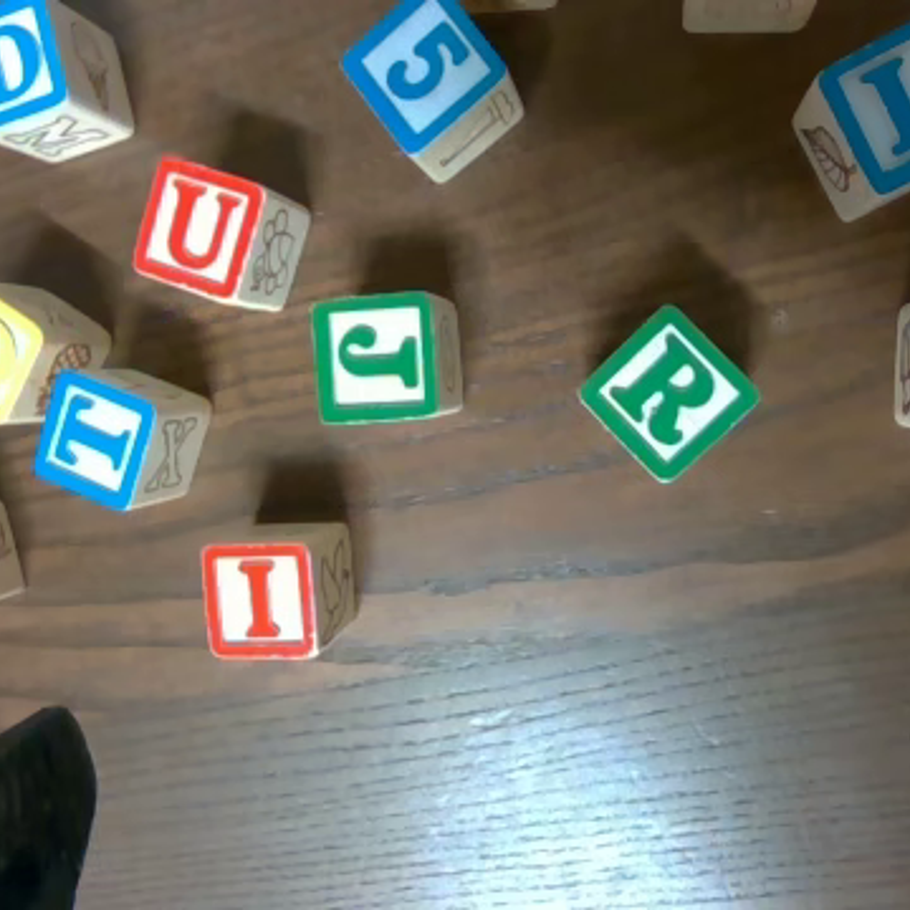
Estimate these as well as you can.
(1) To tow the block seen at [903, 109] over to the wooden cube seen at [279, 572], which way should the robot drag it, left or right?
A: right B: left
Solution: B
(2) If you tore the picture into two strips with a vertical tear separating the yellow-topped cube seen at [16, 337] from the block seen at [903, 109], which strip would the yellow-topped cube seen at [16, 337] be on, the left or right strip?
A: left B: right
Solution: A
(3) Suppose someone mistakenly exchanged the positions of the wooden cube seen at [279, 572] and the yellow-topped cube seen at [16, 337]. Would the wooden cube seen at [279, 572] end up on the left or right of the yellow-topped cube seen at [16, 337] from this camera's view?
A: left B: right
Solution: A
(4) If you scatter-plot the objects' pixel coordinates on matplotlib's default y-up axes without inverting them, which of the yellow-topped cube seen at [16, 337] or the wooden cube seen at [279, 572] is plotted lower?
A: the wooden cube B: the yellow-topped cube
Solution: B
